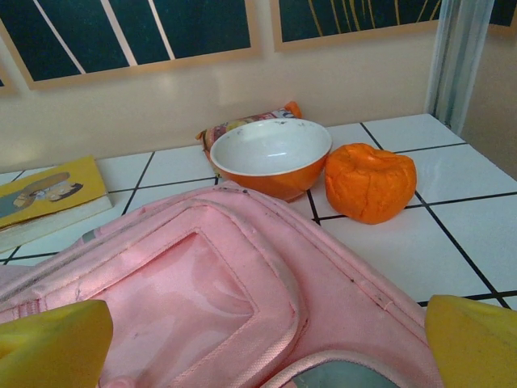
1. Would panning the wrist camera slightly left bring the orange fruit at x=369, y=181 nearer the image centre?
no
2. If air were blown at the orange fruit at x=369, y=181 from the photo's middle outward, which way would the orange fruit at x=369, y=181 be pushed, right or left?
right
